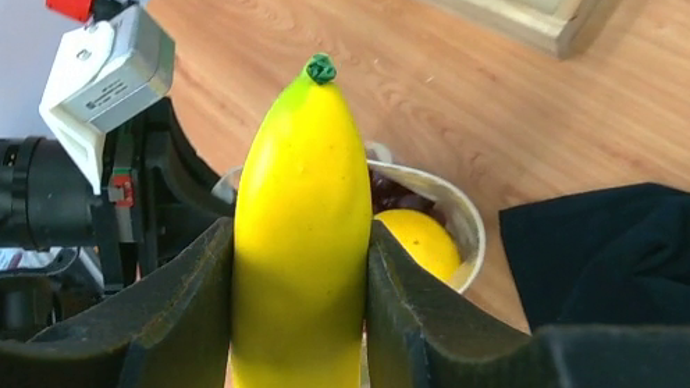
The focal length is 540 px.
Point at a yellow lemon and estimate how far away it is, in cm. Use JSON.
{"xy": [429, 242], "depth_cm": 36.4}
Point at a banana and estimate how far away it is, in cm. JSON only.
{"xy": [302, 221], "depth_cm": 11.4}
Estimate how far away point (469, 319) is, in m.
0.080
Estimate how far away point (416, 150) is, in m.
0.536
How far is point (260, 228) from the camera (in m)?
0.115
